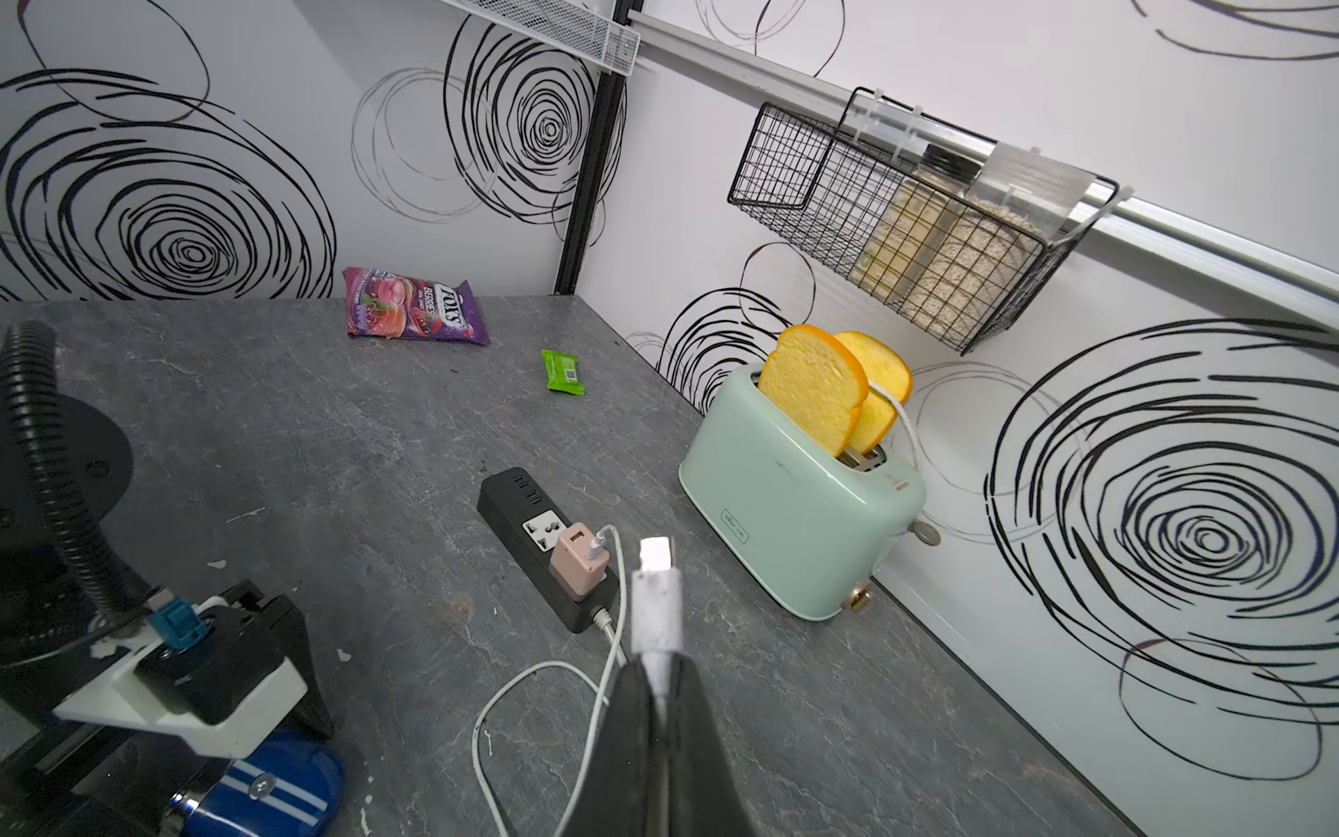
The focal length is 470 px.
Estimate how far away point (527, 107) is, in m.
0.730
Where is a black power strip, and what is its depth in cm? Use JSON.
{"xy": [527, 521], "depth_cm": 43.2}
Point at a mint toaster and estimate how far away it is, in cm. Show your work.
Location: (806, 515)
Opposite edges: (696, 435), (879, 557)
Size in pixels = sqrt((879 - 696)^2 + (557 - 435)^2) = 220 px
True size: about 21.6 cm
Distance = focal length * true size / size in pixels = 470 * 21.6 / 220 = 46.1 cm
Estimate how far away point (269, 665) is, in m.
0.203
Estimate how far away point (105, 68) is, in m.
0.458
